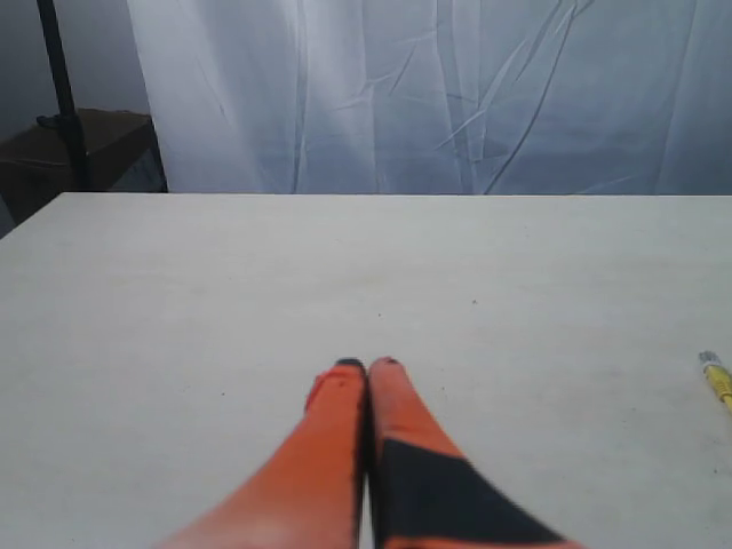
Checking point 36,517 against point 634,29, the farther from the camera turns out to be point 634,29.
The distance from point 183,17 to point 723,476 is 0.728 meters.
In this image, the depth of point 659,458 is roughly 0.341 meters.
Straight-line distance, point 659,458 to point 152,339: 0.367 meters.
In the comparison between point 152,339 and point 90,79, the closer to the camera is point 152,339.
